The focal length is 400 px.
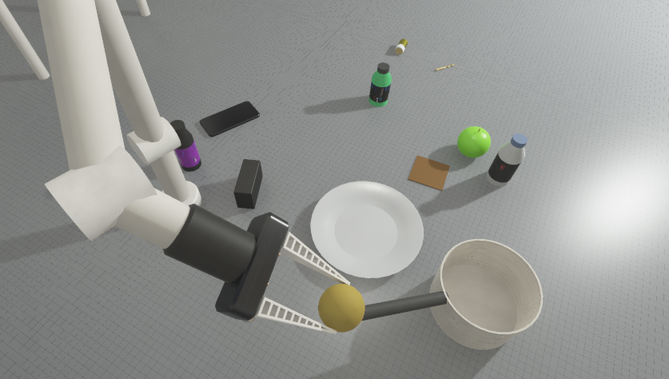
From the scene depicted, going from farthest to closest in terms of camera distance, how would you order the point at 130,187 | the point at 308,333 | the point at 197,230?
the point at 308,333 → the point at 197,230 → the point at 130,187

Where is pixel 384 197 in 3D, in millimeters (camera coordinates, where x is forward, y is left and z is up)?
(871, -110, -18)

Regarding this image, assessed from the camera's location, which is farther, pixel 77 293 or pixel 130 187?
pixel 77 293

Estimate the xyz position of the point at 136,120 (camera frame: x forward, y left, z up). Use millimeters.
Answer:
(627, 312, 109)

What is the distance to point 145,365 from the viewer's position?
660 mm

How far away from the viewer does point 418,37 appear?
1280 mm

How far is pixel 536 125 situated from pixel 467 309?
57.5 centimetres

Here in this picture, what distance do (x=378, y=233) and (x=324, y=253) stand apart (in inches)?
5.01

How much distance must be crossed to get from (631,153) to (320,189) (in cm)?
79.1

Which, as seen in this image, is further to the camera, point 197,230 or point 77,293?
point 77,293

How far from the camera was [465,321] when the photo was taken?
63.3 cm

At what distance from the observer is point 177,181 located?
30.25 inches

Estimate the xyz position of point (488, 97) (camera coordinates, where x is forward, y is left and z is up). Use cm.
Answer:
(111.3, -43.0, 25.8)

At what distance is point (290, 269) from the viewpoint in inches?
30.47

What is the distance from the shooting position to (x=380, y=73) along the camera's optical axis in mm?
1001

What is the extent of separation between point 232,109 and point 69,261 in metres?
0.496

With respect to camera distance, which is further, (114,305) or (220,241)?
(114,305)

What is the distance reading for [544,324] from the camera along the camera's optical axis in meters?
0.730

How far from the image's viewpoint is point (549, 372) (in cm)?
68.0

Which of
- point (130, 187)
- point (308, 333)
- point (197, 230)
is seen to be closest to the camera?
point (130, 187)

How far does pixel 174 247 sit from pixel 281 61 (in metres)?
0.915

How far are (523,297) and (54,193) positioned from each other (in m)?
0.717

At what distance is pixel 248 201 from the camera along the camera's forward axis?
0.831m
